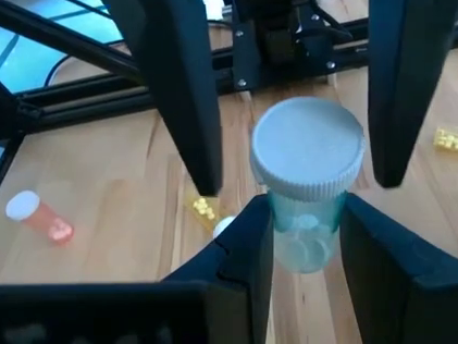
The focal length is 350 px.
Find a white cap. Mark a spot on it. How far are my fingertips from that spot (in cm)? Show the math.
Where the fingertips would meet: pixel (308, 209), depth ≈ 10.9 cm
White cap: pixel (307, 140), depth ≈ 8.1 cm
Ahead = object depth - fingertip depth = 8.1 - 10.9 = -2.8 cm
Right of the fingertips ≈ -0.3 cm
Down from the fingertips ≈ -2.0 cm
Straight-line distance = √(ahead² + right² + down²) = √((-2.8)² + (-0.3)² + (-2.0)²) = 3.5 cm
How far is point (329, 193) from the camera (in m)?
0.076
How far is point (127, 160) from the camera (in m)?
0.404
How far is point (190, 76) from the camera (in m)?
0.071
